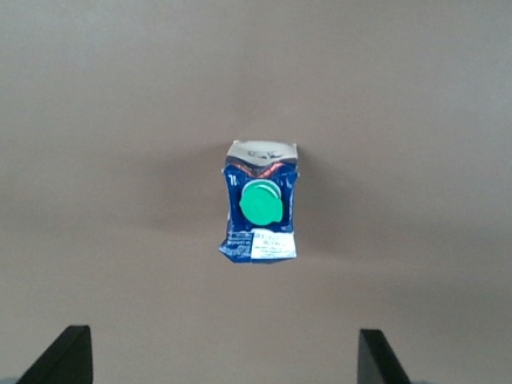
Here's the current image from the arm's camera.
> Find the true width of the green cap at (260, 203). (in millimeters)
It measures about 32 millimeters.
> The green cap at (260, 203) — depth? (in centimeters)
Maybe 34.7 centimeters.
